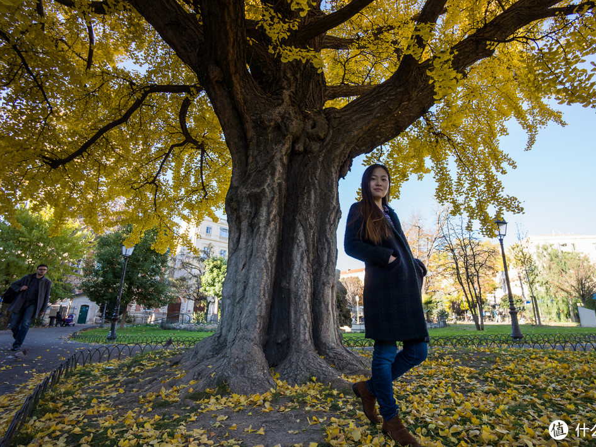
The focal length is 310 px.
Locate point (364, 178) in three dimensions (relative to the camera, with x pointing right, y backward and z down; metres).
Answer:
(0.54, -2.47, -0.37)

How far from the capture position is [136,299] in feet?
62.8

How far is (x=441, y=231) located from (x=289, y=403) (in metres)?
19.8

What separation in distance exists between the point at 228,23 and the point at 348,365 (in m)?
4.45

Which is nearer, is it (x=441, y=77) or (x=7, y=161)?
(x=441, y=77)

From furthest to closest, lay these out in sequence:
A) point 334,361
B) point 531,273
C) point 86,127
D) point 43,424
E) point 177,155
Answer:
point 531,273
point 177,155
point 86,127
point 334,361
point 43,424

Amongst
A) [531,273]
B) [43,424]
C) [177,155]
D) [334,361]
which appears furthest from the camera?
[531,273]

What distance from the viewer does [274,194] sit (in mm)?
4252

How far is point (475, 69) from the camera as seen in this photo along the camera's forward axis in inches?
253

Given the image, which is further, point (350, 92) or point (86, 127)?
point (86, 127)

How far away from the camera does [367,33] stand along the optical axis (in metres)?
6.08

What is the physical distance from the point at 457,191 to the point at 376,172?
616 centimetres

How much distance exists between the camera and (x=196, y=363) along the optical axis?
147 inches

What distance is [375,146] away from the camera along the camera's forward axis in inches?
211

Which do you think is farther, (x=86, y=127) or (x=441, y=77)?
(x=86, y=127)

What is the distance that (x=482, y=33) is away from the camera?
4.38 meters

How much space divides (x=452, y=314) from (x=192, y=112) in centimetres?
3675

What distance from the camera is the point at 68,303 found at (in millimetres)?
33289

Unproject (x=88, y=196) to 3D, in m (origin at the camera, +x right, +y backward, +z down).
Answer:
(-5.88, -9.03, -0.76)

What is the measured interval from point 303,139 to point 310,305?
2.45 metres

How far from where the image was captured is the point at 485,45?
14.7ft

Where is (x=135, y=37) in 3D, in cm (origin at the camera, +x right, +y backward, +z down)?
(-325, -639, -374)

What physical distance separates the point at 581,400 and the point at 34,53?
9279 millimetres
